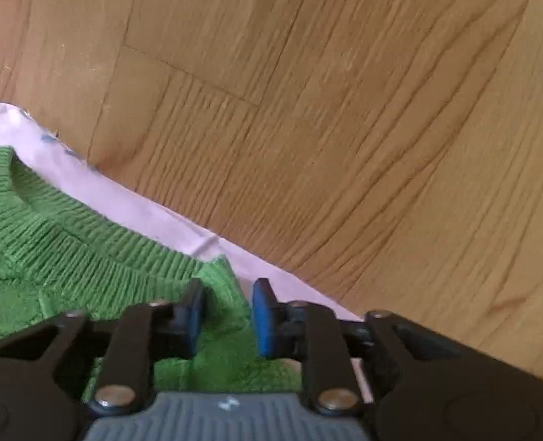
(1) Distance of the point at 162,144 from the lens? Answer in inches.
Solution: ~7.3 inches
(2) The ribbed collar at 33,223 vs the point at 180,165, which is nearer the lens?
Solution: the ribbed collar at 33,223
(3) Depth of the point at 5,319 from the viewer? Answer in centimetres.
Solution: ~11.1 centimetres
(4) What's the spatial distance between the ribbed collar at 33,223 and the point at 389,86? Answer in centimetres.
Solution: ~15.6 centimetres
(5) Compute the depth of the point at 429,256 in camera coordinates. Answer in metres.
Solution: ~0.155 metres
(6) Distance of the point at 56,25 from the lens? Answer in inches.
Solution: ~6.9 inches
